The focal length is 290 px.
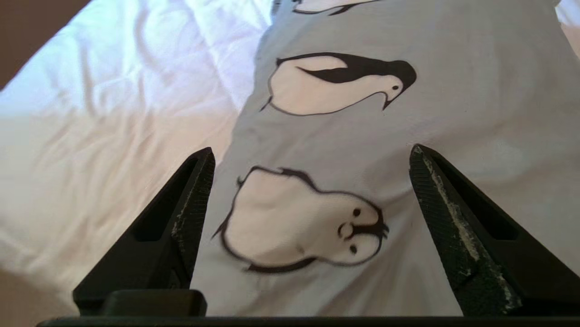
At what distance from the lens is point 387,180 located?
0.150 meters

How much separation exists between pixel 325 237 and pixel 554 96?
0.163 metres

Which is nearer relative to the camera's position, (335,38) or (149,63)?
(335,38)

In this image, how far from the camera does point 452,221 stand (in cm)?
8.6

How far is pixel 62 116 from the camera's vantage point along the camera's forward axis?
0.386m

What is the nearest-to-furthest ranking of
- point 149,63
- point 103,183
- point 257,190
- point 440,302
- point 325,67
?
point 440,302, point 257,190, point 325,67, point 103,183, point 149,63

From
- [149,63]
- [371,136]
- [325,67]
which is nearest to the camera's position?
[371,136]

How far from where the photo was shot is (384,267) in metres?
0.149

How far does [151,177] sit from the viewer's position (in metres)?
0.339

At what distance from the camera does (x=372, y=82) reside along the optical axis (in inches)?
7.63

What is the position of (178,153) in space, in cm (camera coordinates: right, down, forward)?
(-13.8, -1.3, 35.4)

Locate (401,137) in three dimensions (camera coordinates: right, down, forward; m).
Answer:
(0.061, -0.015, 0.160)

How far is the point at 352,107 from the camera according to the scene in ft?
0.616

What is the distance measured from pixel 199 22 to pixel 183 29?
2.9 cm

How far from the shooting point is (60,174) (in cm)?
34.7

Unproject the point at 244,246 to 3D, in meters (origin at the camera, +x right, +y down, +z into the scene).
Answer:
(-0.028, 0.049, 0.174)

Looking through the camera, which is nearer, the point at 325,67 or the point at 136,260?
the point at 136,260

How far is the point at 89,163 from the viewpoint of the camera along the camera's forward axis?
0.350 m

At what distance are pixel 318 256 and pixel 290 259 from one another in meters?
0.016

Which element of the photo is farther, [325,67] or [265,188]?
[325,67]

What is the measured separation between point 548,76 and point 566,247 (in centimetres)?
11.1

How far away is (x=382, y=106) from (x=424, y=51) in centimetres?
5.5

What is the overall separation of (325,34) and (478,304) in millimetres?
223
